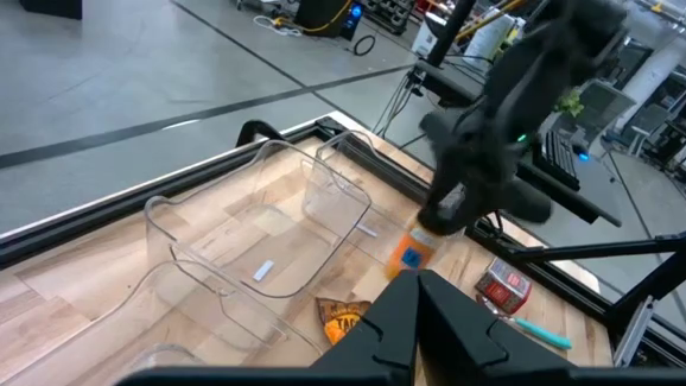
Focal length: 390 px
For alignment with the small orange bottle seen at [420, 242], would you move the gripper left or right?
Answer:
For the small orange bottle seen at [420, 242], it's right.
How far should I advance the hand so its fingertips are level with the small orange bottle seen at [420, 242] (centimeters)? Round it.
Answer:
32 cm ahead.
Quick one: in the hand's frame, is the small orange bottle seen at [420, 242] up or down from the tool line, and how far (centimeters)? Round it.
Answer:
The TCP, moving up or down in the end effector's frame to center on the small orange bottle seen at [420, 242], needs to go 13 cm down.
